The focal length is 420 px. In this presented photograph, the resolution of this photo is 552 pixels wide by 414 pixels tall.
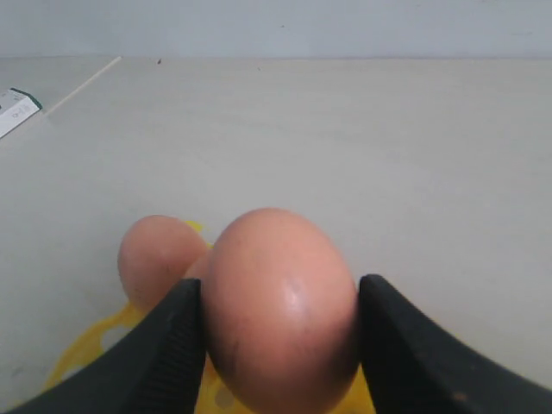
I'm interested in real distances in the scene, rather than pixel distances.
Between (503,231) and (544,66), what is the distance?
13.8cm

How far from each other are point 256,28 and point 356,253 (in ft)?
0.935

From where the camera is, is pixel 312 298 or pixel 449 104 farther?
pixel 449 104

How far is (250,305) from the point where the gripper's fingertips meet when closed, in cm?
2.4

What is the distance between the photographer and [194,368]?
10.5cm

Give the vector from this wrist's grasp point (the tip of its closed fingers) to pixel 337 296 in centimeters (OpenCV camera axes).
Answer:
(1.4, -0.8, -1.7)

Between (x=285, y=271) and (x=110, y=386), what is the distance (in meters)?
0.045

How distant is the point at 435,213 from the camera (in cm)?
22.8

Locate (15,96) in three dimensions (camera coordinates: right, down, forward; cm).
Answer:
(-37.7, -13.7, 62.6)

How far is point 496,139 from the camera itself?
24.8 cm

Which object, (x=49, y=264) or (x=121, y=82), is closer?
(x=49, y=264)

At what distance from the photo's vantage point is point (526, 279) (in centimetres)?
18.5

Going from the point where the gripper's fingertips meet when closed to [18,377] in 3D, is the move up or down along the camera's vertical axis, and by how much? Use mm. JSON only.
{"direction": "down", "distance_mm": 80}

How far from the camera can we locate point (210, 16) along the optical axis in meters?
0.458

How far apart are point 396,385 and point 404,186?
0.572 ft

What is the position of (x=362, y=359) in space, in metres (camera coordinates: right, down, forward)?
(0.023, 0.045, 0.113)

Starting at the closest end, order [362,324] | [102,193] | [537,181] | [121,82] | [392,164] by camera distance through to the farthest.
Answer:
[362,324] → [537,181] → [392,164] → [102,193] → [121,82]

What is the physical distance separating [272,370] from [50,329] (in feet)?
0.784

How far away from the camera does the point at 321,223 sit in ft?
0.833

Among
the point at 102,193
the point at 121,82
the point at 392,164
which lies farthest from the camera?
the point at 121,82

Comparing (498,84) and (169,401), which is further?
(498,84)

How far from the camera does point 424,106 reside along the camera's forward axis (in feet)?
0.966

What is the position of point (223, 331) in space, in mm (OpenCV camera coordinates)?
(-12, 33, 101)

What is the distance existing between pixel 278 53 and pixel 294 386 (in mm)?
384

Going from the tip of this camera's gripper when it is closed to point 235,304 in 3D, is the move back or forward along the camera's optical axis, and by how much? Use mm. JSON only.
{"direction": "back", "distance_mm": 20}

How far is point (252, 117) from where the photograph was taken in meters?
0.375

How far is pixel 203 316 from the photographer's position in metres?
0.108
